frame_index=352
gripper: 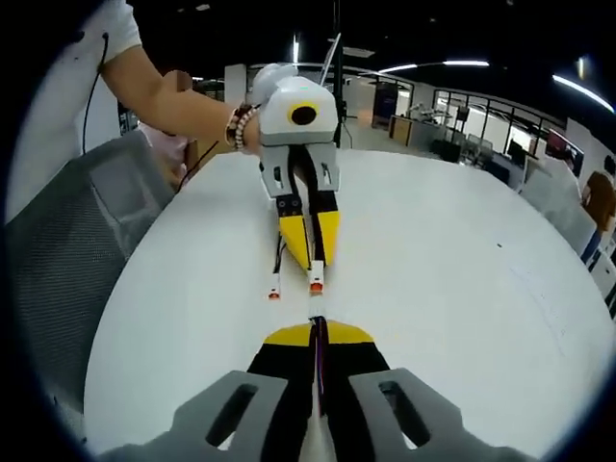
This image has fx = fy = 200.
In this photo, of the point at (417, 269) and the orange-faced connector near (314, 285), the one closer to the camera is the orange-faced connector near (314, 285).
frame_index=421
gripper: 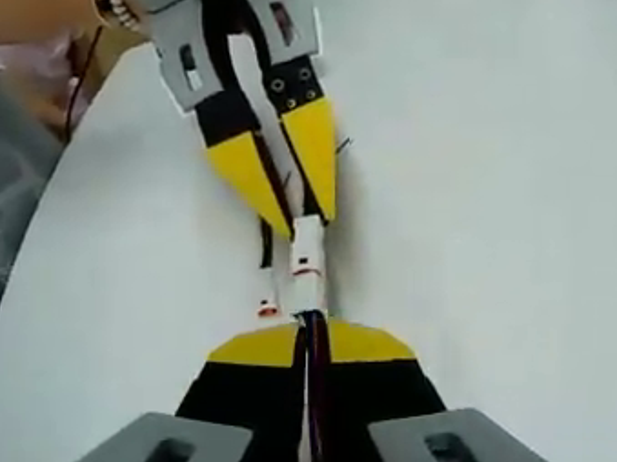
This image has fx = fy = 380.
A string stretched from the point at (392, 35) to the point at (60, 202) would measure 14.3 inches.
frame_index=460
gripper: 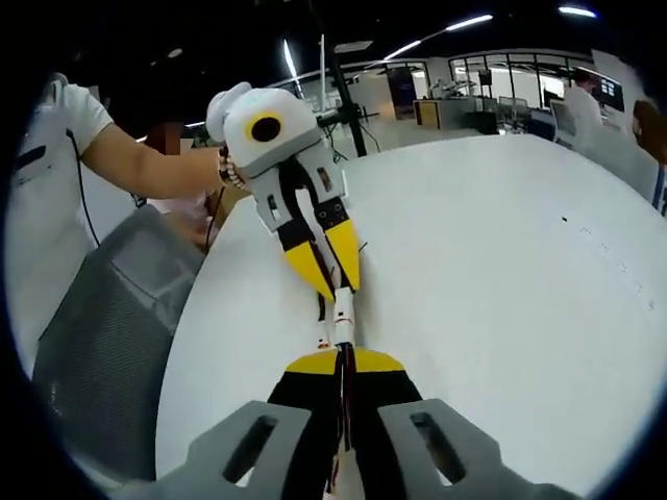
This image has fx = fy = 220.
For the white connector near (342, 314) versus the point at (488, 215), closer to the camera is the white connector near (342, 314).
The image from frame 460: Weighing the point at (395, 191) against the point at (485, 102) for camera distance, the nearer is the point at (395, 191).
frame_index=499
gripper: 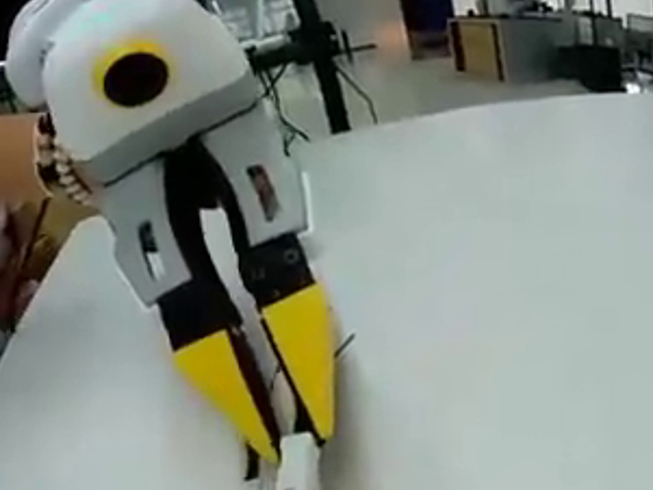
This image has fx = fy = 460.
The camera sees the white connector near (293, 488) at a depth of 4.7 inches.
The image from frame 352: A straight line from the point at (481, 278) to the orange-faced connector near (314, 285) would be 8.7 inches long.
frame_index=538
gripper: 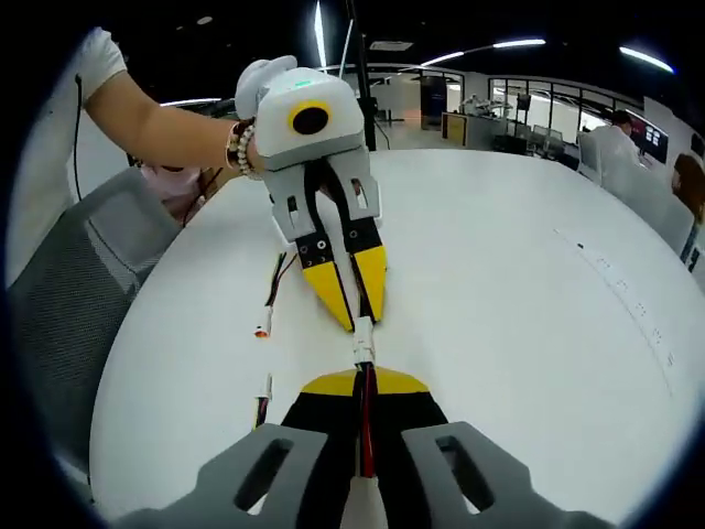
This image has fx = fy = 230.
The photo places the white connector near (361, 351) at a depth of 5.2 inches.
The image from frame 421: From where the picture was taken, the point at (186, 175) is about 10.7 inches away.
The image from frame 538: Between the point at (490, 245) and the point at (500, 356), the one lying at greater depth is the point at (490, 245).
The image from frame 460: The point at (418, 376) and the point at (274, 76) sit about 258.2 inches from each other.
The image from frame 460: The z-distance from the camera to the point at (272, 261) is 11.5 inches.
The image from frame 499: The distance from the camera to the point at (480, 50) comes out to 173.9 inches.
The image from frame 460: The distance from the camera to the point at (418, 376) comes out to 5.3 inches.
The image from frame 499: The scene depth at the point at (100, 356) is 11.0 inches.
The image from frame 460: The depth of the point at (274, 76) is 166.2 inches.
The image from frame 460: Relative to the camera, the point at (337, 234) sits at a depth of 6.0 inches.
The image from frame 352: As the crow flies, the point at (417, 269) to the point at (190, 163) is 35.0 inches.
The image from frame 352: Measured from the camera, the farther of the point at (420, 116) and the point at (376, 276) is the point at (420, 116).
